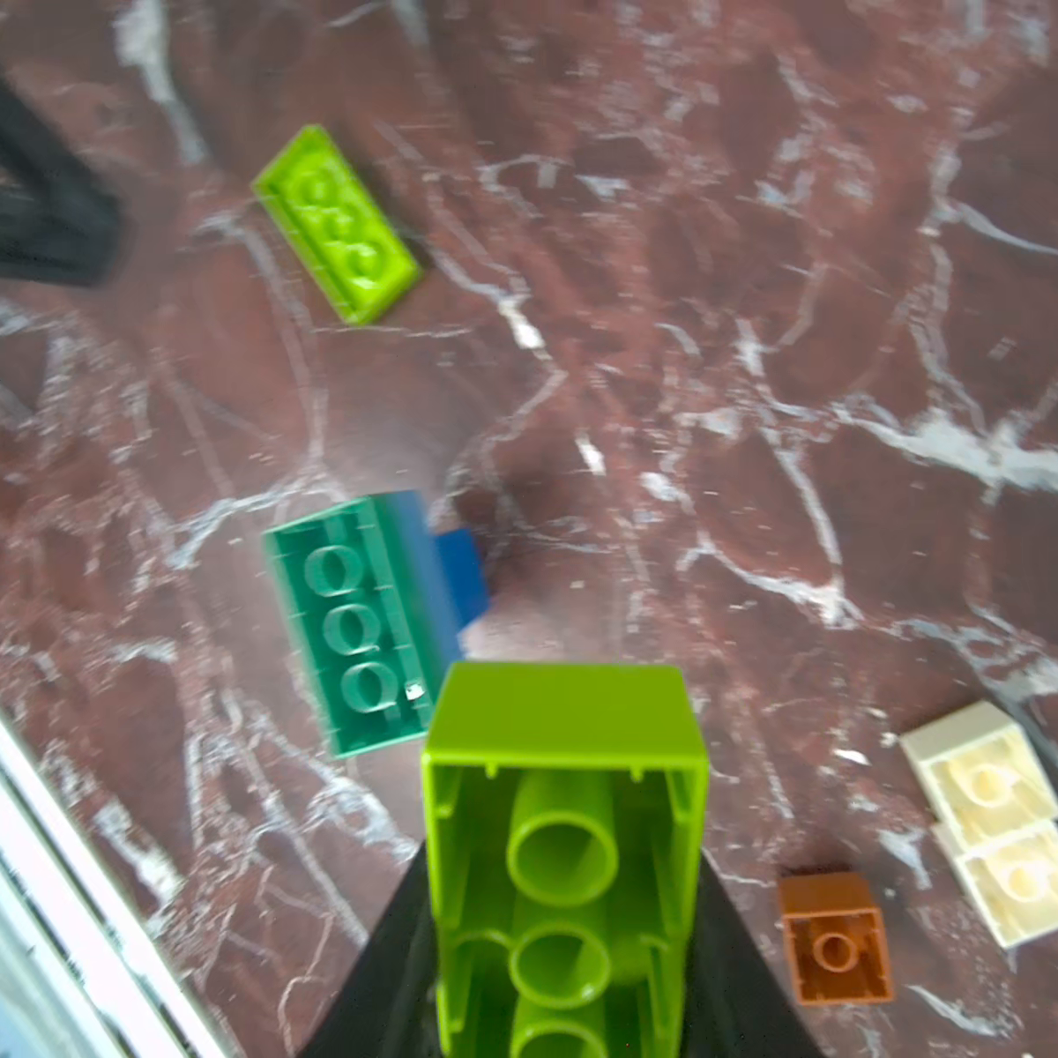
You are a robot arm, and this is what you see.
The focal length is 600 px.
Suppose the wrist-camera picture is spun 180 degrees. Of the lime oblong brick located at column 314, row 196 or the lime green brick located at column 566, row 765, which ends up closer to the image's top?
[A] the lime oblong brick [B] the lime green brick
[B] the lime green brick

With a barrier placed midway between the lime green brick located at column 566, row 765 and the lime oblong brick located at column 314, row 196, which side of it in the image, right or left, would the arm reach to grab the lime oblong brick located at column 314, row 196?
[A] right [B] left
[B] left

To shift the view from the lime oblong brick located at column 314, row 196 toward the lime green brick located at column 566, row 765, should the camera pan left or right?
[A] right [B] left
[A] right

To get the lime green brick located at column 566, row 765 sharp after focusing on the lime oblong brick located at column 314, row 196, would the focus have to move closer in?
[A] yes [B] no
[A] yes

